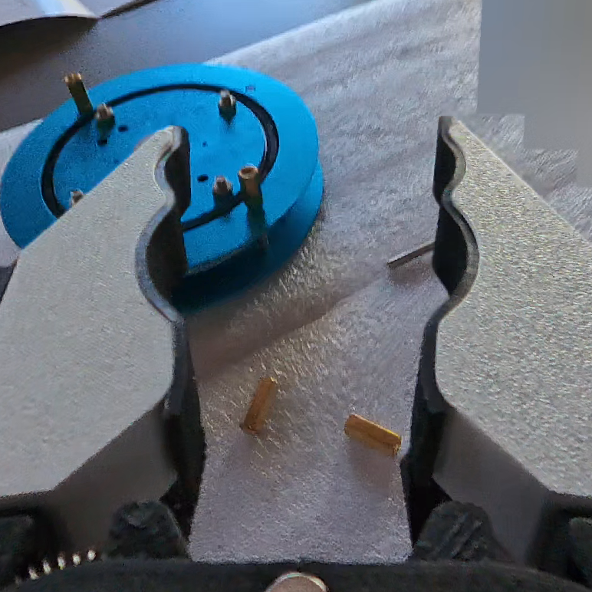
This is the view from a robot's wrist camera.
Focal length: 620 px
nearer item, the spot at pixel column 360, row 536 vs the spot at pixel column 103, row 159: The spot at pixel column 360, row 536.
range the spot at pixel column 360, row 536 to the spot at pixel column 416, row 102: 185 millimetres.
distance camera to the spot at pixel column 371, row 125: 266 millimetres.
the spot at pixel column 31, row 327 → the spot at pixel column 522, row 424 length: 63 millimetres.
the spot at pixel column 208, row 409 rearward offset from the spot at pixel column 522, row 424: 124 millimetres.
farther from lens, the spot at pixel column 31, row 327 or the spot at pixel column 416, row 102: The spot at pixel column 416, row 102.
